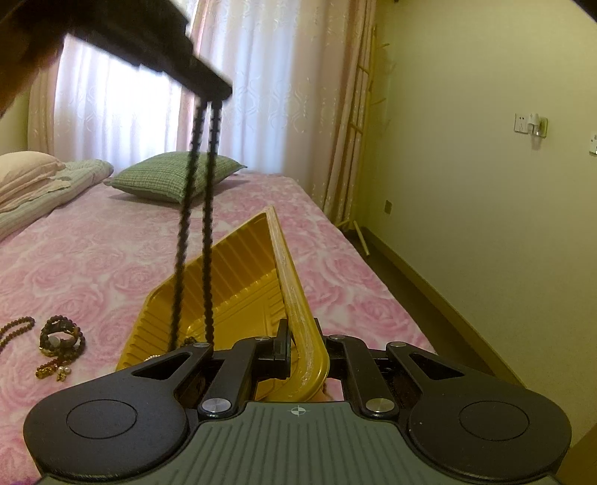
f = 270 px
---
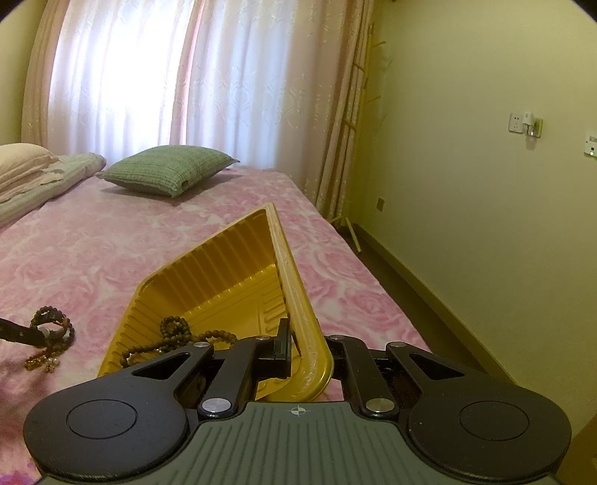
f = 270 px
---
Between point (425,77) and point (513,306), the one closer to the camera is point (513,306).
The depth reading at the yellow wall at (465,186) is 112.3 cm.
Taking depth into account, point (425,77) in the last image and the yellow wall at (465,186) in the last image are 73.3 cm apart.
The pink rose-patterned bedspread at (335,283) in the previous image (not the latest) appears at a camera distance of 44.8 cm.
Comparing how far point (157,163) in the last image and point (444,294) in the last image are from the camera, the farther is point (444,294) in the last image.
